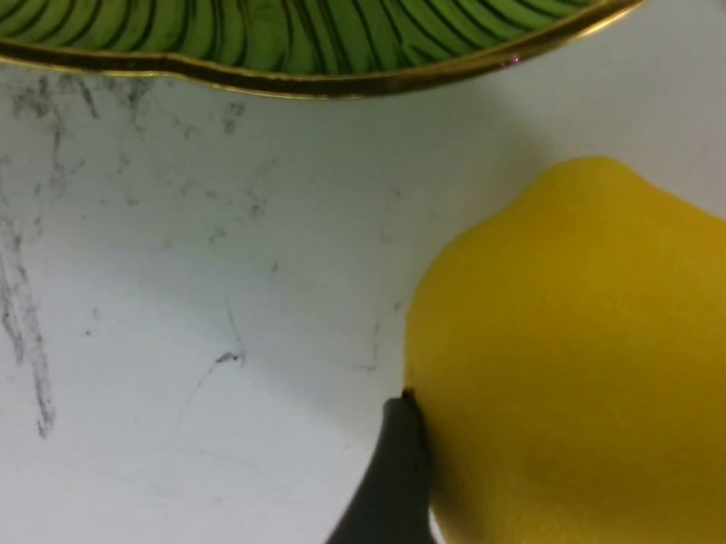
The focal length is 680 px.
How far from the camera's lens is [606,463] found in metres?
0.098

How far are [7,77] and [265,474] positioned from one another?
0.104m

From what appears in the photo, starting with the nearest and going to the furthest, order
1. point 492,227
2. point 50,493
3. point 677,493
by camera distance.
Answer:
point 677,493, point 492,227, point 50,493

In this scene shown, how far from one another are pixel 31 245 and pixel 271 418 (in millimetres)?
66

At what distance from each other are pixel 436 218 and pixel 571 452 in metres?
0.062

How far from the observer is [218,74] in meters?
0.108

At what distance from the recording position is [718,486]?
95 mm

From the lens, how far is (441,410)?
0.370ft

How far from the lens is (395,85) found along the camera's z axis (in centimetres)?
10.7

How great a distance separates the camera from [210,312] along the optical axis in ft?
0.501

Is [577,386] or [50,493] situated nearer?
[577,386]

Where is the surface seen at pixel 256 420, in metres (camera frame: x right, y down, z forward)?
(-0.025, 0.035, 0.158)

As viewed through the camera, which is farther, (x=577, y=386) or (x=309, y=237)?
(x=309, y=237)

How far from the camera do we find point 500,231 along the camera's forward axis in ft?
0.434

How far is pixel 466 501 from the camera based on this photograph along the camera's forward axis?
0.348 ft

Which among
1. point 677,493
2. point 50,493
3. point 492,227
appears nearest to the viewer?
point 677,493

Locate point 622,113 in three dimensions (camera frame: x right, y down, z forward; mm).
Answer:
(52, -32, 141)

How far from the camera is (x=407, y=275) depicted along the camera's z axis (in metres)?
0.149

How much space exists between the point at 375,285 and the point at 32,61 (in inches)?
3.08

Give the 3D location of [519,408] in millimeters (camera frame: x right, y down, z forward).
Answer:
(24, 21, 105)

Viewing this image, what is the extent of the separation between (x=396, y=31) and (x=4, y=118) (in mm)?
88

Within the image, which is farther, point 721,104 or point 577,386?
point 721,104

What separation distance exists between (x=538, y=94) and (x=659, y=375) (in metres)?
0.065
